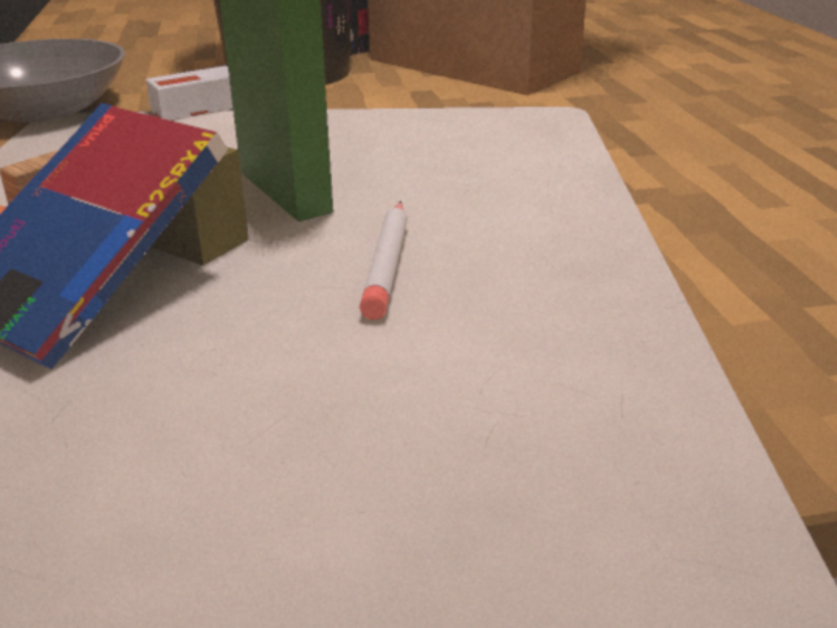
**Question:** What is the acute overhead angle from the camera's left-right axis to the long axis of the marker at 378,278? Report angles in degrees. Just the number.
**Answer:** 85

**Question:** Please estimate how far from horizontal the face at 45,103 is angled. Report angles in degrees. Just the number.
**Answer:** 51

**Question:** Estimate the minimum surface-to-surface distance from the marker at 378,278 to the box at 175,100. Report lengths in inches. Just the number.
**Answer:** 8

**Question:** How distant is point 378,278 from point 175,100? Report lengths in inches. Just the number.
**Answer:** 11

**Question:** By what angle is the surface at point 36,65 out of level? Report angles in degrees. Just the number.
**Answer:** 51

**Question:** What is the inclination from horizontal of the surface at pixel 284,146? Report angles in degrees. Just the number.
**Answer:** 90

